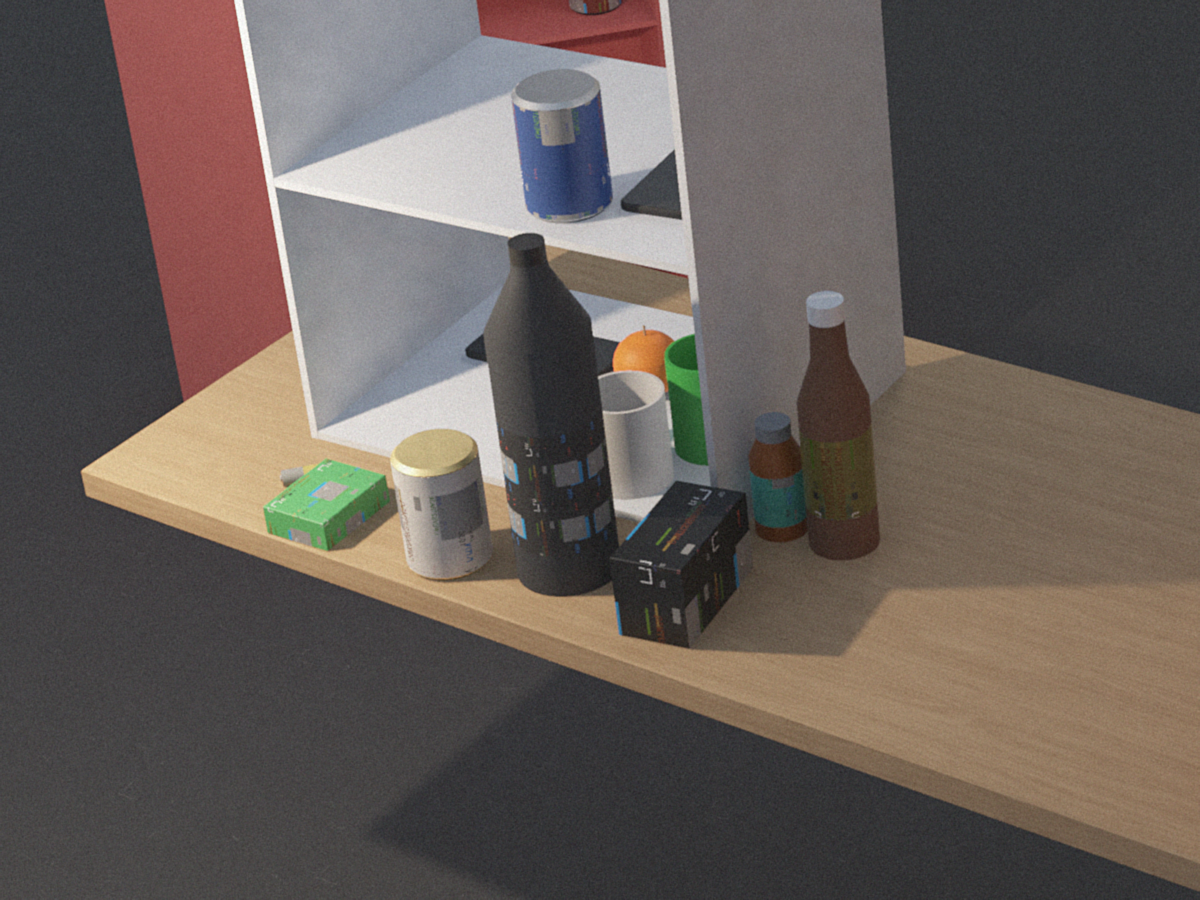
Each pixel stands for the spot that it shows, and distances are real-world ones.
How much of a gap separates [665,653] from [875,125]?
0.520 metres

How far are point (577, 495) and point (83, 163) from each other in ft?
8.153

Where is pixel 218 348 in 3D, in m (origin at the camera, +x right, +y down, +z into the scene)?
(-0.473, -0.126, 4.155)

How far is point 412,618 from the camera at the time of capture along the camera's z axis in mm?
3894

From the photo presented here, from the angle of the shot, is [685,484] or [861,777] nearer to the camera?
[685,484]

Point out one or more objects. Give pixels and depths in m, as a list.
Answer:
- box (681, 564): 2.667 m

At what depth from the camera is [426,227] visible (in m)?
3.123

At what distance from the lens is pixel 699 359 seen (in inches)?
107.72

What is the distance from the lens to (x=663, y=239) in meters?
2.739

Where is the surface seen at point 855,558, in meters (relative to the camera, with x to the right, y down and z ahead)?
(0.212, 0.090, 2.785)

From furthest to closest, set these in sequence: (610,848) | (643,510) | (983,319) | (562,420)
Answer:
(983,319), (610,848), (643,510), (562,420)

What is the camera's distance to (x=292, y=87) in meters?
2.911

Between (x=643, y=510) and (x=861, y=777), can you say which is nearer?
(x=643, y=510)

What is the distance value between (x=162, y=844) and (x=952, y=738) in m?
1.268

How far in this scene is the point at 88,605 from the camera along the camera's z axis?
3993 millimetres

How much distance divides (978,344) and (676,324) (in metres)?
1.224

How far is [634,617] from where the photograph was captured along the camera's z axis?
8.884 feet

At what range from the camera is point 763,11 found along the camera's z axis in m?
2.695
